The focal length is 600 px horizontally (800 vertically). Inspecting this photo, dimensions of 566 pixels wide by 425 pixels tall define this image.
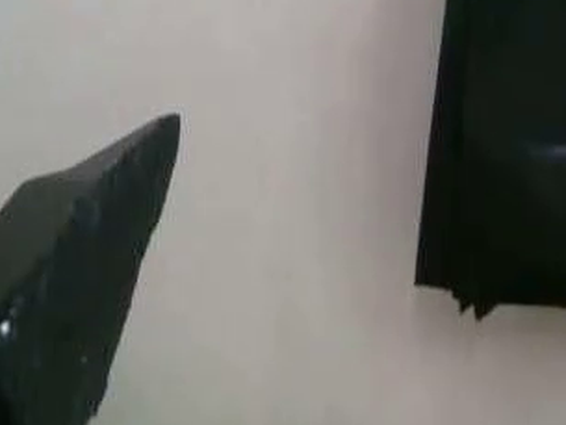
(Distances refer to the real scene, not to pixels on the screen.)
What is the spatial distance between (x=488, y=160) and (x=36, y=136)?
1.245 feet

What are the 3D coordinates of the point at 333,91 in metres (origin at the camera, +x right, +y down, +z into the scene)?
(0.044, -0.076, 0.499)

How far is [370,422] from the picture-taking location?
0.618m

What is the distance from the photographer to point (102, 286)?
100 mm

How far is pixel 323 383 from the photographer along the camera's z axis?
605mm

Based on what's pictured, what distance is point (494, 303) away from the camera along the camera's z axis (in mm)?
482

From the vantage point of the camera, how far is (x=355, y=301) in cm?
56.9

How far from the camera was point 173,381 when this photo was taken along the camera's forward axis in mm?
620

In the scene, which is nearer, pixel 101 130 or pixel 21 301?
pixel 21 301

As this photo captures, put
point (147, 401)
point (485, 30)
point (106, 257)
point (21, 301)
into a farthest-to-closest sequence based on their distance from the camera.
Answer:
point (147, 401), point (485, 30), point (106, 257), point (21, 301)

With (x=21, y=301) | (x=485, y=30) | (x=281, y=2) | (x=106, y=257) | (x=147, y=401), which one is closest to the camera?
(x=21, y=301)

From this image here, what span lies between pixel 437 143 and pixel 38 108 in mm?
335

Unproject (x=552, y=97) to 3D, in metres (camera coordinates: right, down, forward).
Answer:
(0.195, -0.061, 0.407)

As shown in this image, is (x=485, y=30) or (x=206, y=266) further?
(x=206, y=266)

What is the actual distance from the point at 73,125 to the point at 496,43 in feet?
1.162

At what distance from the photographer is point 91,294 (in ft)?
0.316

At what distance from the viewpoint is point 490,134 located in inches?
16.39

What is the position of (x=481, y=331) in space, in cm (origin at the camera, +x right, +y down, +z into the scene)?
(19.5, 8.7, 57.0)

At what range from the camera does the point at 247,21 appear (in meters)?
0.486

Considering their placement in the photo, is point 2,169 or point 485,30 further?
point 2,169

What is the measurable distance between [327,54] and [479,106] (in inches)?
5.34

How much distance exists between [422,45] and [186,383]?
0.339 m

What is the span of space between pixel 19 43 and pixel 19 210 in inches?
18.29
